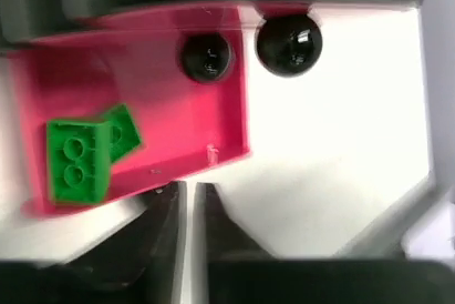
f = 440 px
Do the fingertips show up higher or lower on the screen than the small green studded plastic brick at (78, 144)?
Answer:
Lower
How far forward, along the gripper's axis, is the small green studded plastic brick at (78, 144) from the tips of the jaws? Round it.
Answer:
Approximately 8 cm
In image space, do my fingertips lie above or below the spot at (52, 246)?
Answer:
Above
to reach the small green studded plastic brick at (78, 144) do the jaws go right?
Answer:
No
